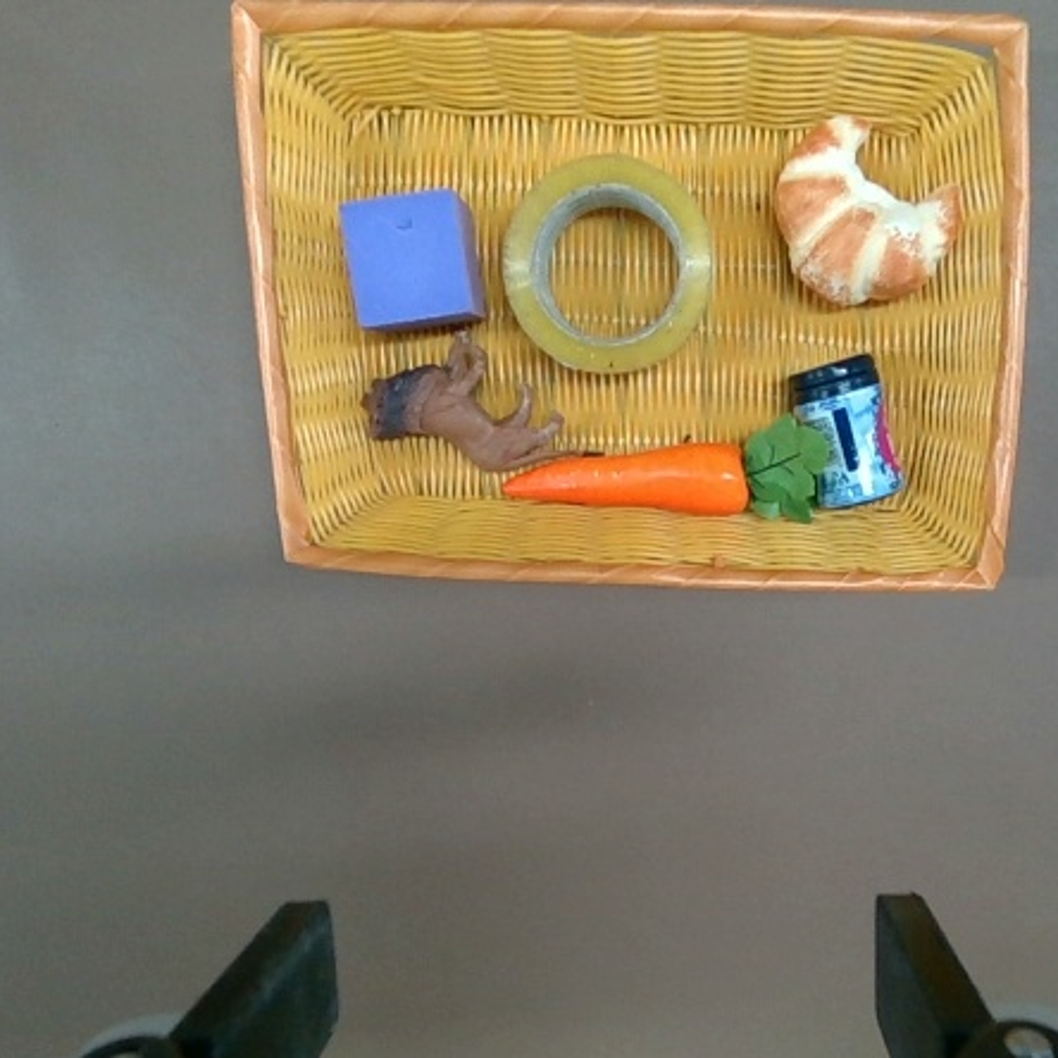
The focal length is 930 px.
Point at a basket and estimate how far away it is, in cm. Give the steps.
Location: (368, 101)
Opposite edges: (254, 290), (1024, 301)
Span in the image = √((1024 − 254)² + (301 − 290)²) = 770 px
Physical span ≈ 39.2 cm
Distance from the camera = focal length × physical span / span in the image = 930 × 39.2 / 770 = 47.3 cm
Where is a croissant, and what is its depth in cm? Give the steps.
Location: (866, 244)
Opposite edges: (785, 167), (932, 272)
Span in the image = √((932 − 785)² + (272 − 167)²) = 181 px
Physical span ≈ 9.5 cm
Distance from the camera = focal length × physical span / span in the image = 930 × 9.5 / 181 = 48.8 cm
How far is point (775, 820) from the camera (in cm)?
58.7
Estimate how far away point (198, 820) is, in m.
0.595
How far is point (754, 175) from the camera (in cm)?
51.7
